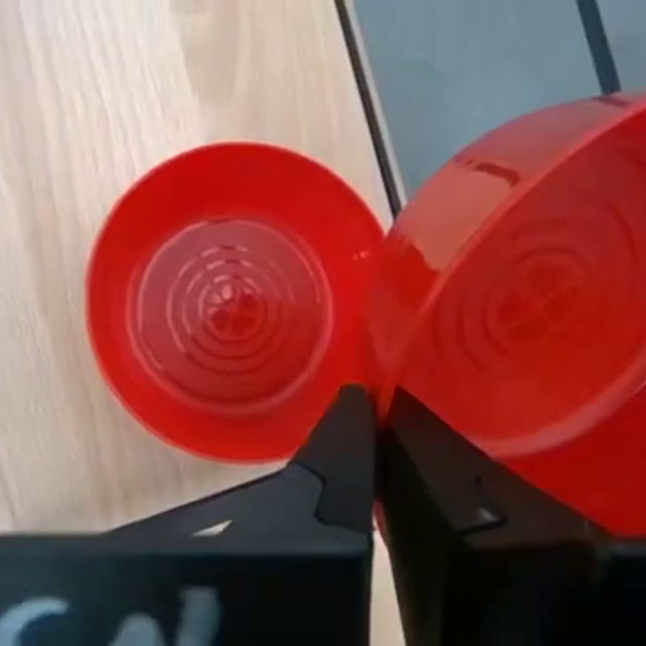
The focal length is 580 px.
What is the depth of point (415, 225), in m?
0.124
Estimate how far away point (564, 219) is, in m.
0.143
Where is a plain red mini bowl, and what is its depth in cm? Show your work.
Location: (239, 239)
Endpoints: (212, 457), (247, 145)
Apparent size = sqrt((247 - 212)**2 + (457 - 145)**2) = 314 px
Physical size ~ 12.2 cm
Distance from the camera = focal length * physical size / apparent size = 580 * 12.2 / 314 = 22.5 cm
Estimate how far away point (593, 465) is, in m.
0.168
